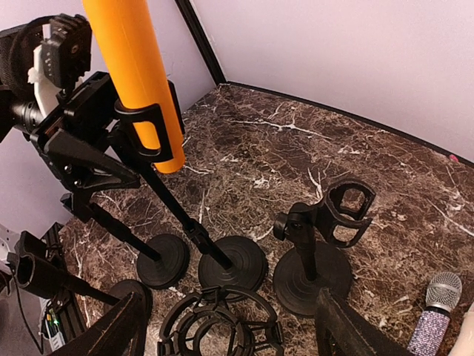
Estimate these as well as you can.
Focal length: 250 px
From the hand camera, give the purple mic's vertical offset from the gripper centerline. Answer: Target offset 0.131 meters down.
Is the purple mic left or right of the gripper, and by how much? Answer: Roughly 0.252 meters right.
Say whether the arm needs to shift left or right to align with the orange microphone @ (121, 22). Answer: That's left.
After going 0.1 meters forward, am I still short of the purple mic? Answer yes or no. Answer: no
